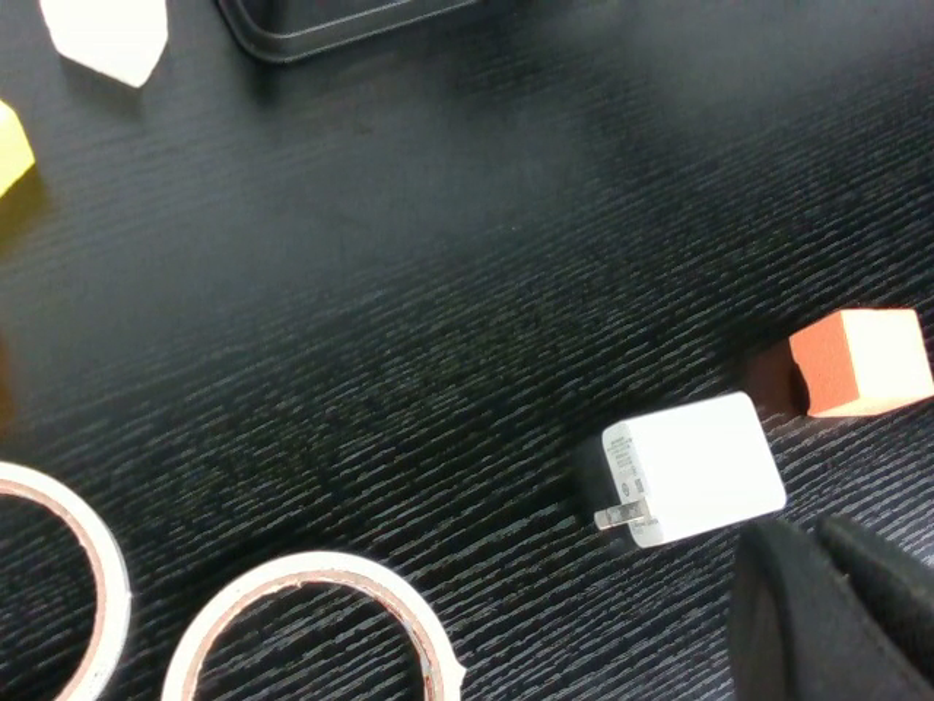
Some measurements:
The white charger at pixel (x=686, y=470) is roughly 47 millimetres across.
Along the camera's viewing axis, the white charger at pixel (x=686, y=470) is 323 millimetres out.
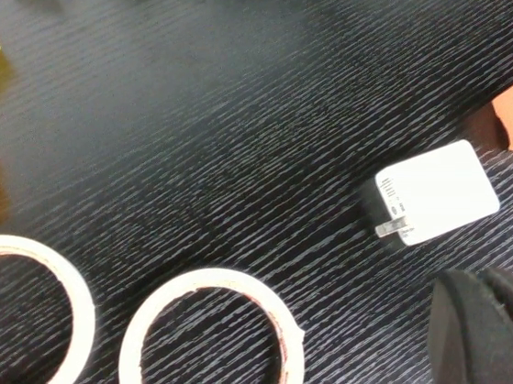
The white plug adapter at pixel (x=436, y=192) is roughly 47 millimetres across.
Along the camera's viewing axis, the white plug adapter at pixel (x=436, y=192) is 316 millimetres out.
